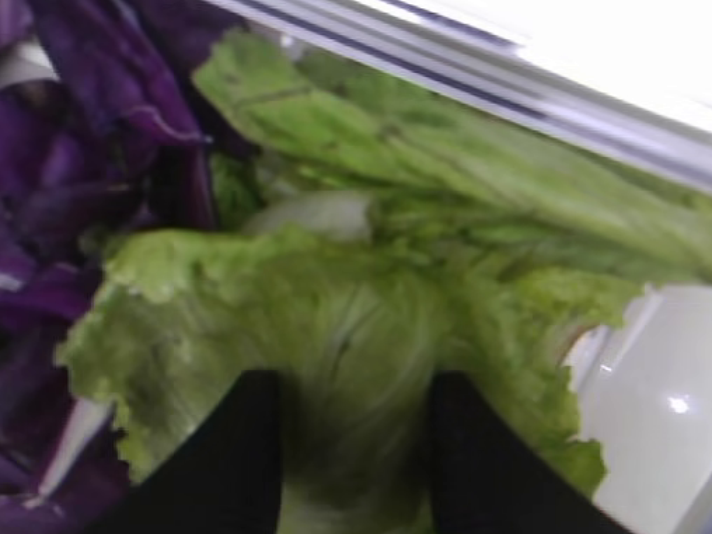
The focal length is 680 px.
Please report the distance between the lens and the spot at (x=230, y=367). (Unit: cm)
10.8
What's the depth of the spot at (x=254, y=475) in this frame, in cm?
8.5
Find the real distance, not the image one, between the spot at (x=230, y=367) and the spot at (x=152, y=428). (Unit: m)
0.019
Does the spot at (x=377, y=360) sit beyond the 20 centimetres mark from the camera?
no
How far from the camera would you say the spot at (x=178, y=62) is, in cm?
10.9
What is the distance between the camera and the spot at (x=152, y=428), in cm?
11.5
